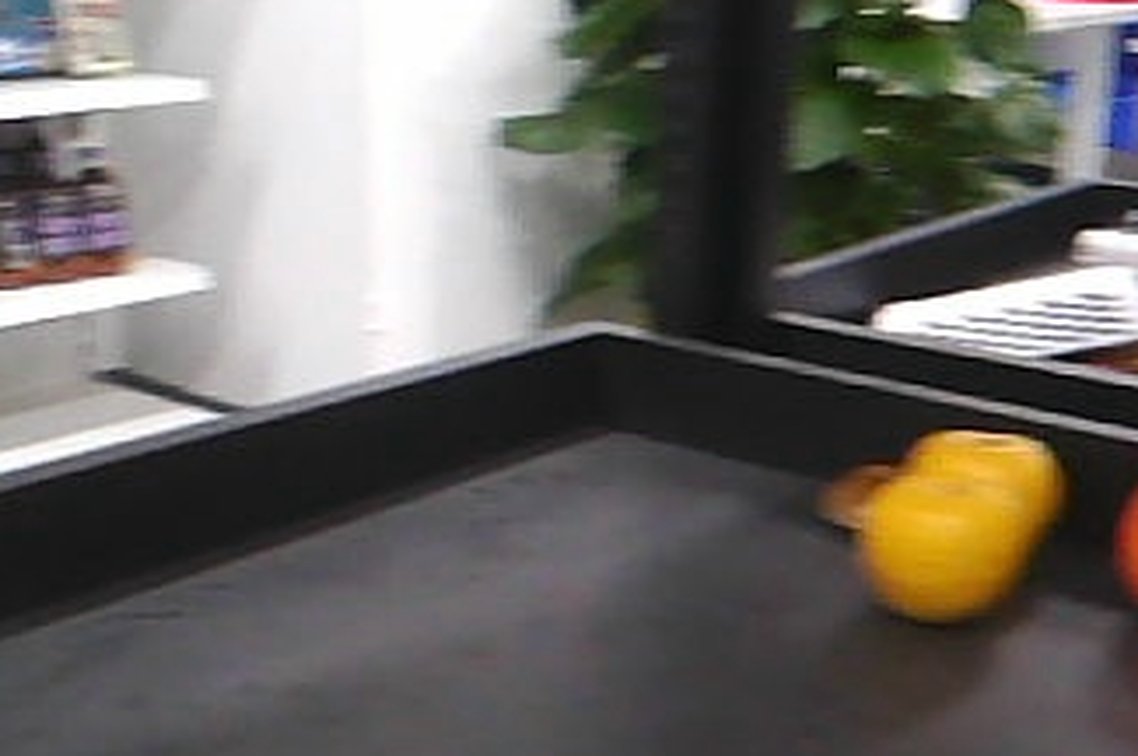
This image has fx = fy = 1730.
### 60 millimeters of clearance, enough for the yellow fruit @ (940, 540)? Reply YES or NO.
NO.

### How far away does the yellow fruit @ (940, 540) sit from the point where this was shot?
0.87 meters.

